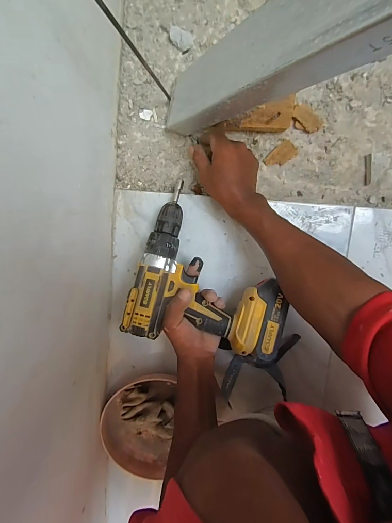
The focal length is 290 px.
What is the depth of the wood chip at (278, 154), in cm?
46.3
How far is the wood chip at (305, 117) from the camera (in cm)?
45.3
